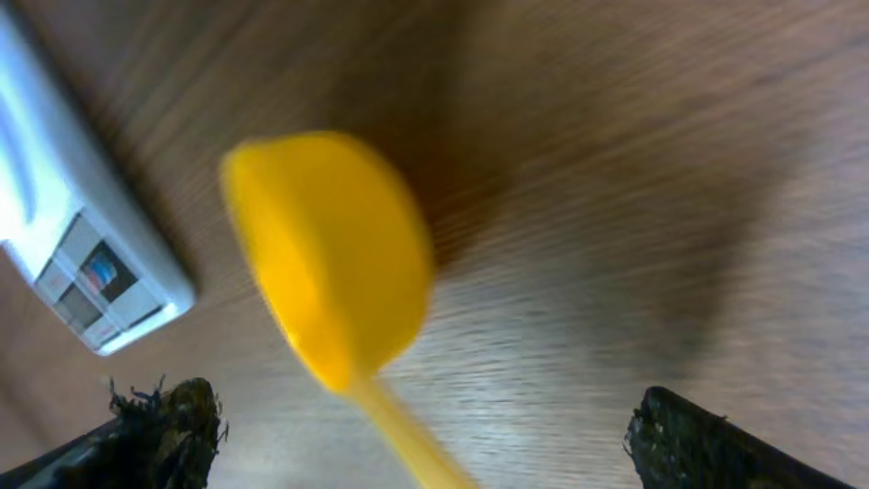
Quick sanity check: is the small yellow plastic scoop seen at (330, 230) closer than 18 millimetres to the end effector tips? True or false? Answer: False
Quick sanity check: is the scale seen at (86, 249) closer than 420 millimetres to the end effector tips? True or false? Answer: True
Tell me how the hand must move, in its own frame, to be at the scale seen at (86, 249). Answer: Left by 170 millimetres, down by 21 millimetres, forward by 121 millimetres
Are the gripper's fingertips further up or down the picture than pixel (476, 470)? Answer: Up
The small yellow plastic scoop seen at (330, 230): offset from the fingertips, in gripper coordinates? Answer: Left by 23 millimetres, up by 32 millimetres, forward by 22 millimetres
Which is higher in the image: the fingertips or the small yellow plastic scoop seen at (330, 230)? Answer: The small yellow plastic scoop seen at (330, 230)
